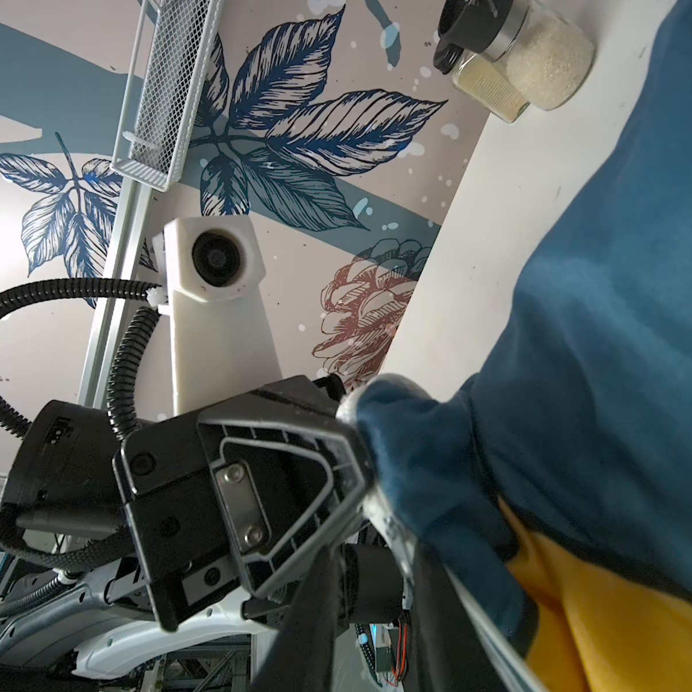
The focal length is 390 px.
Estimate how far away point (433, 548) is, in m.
0.09
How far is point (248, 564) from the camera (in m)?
0.13
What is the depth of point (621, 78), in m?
0.32
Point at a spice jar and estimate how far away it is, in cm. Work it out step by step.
Position in the image: (478, 80)
Edge pixels: (436, 49), (524, 110)
Size in pixels = sqrt((524 - 436)^2 + (110 - 49)^2) = 107 px
True size ≈ 11.0 cm
Distance = focal length * true size / size in pixels = 390 * 11.0 / 107 = 40.1 cm
